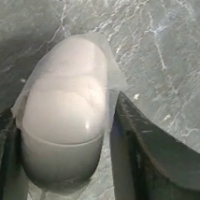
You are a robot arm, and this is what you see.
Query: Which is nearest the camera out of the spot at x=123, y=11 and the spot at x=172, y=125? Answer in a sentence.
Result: The spot at x=123, y=11 is closest.
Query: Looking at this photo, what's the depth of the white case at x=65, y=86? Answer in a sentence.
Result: It's 114 millimetres away.
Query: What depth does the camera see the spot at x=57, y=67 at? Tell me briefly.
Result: 122 millimetres from the camera.
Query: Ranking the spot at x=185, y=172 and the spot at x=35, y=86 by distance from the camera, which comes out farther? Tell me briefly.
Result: Farther: the spot at x=35, y=86
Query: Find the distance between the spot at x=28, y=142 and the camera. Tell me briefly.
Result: Roughly 112 millimetres from the viewpoint.
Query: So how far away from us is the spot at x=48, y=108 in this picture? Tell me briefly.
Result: Estimated at 110 millimetres.
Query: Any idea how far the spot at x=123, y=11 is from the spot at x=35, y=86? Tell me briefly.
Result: 73 millimetres
